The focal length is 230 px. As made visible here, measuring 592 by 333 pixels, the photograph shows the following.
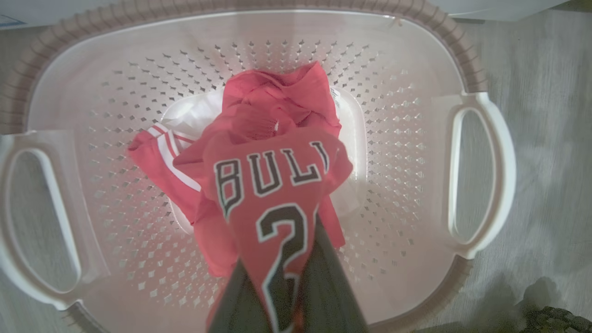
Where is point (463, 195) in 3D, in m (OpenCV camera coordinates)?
(0.289, 0.035, 0.385)

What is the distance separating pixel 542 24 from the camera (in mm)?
347

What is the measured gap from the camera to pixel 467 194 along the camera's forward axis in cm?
38.5

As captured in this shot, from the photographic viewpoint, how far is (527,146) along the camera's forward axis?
1.280ft

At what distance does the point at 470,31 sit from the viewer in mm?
327

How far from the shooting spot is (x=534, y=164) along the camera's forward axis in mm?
401

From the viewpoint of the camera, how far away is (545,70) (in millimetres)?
365

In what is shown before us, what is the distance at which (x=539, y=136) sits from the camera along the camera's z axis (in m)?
0.392

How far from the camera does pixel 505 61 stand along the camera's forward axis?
34.8cm

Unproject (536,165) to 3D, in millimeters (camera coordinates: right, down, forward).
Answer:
(449, -18, 403)

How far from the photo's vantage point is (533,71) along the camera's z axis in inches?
14.23
